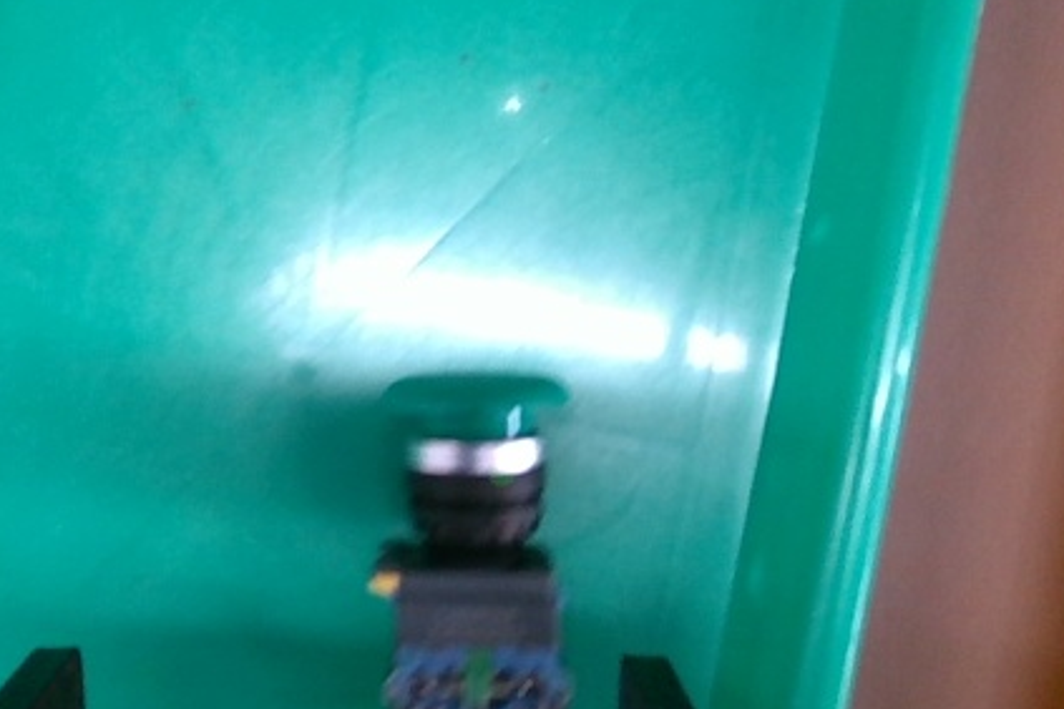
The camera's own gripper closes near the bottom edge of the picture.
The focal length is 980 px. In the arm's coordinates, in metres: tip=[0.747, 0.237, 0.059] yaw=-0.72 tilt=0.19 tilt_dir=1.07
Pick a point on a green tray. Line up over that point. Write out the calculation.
Green tray: pixel (242, 76)
Where the gripper would land: (386, 610)
Gap right in the image ≈ -0.032 m
Gap up in the image ≈ 0.124 m
Image right, in the arm's axes = (cos(yaw), sin(yaw)) = (cos(-0.72), sin(-0.72)) = (0.752, -0.659)
Image up, in the arm's axes = (-sin(yaw), cos(yaw)) = (0.659, 0.752)
Move = gap right × image right + gap up × image up = -0.032 × (0.752, -0.659) + 0.124 × (0.659, 0.752) = (0.058, 0.114) m
New position = tip + move = (0.747, 0.237) + (0.058, 0.114) = (0.805, 0.351) m
Distance to move = √(0.058² + 0.114²) = 0.128 m
Lined up to begin with (within 0.02 m)? 0.128 ≥ 0.02, so no
